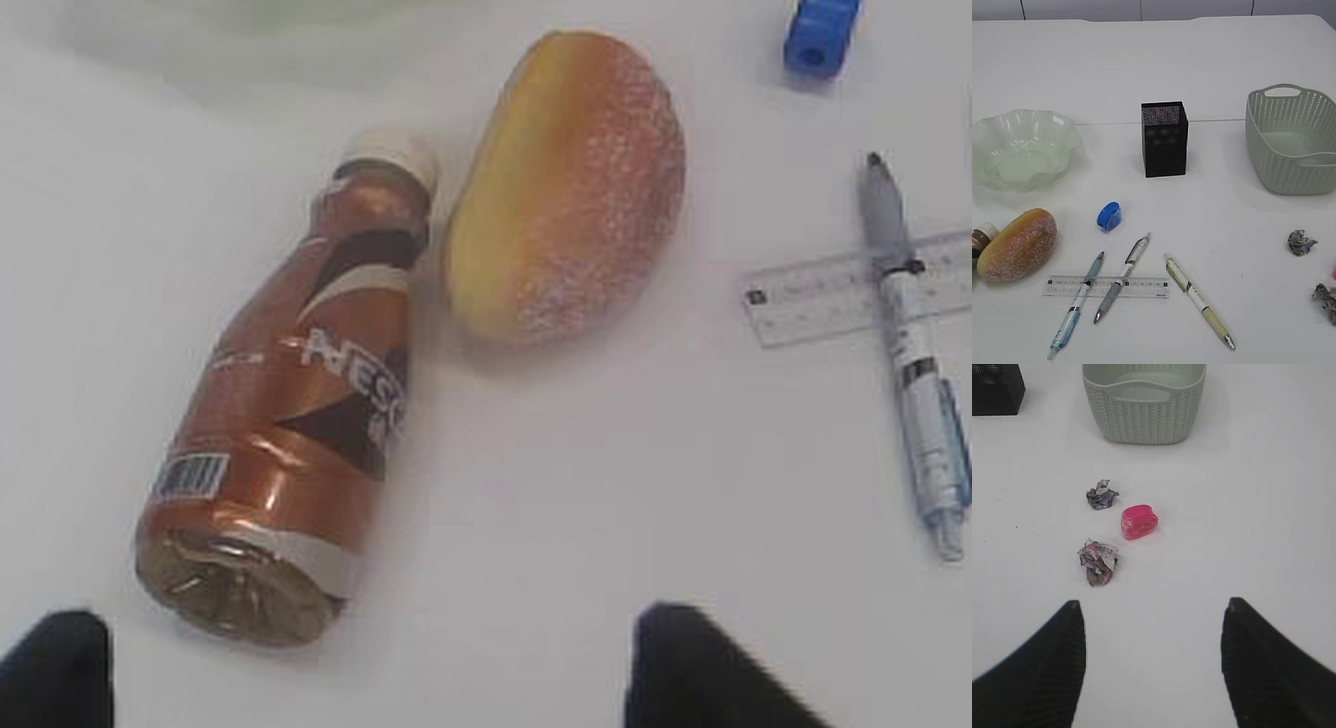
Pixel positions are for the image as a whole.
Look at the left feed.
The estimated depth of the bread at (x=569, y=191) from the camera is 39.0 centimetres.
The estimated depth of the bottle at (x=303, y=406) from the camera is 35.0 centimetres.
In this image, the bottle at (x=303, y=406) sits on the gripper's left.
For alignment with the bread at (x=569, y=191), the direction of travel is right.
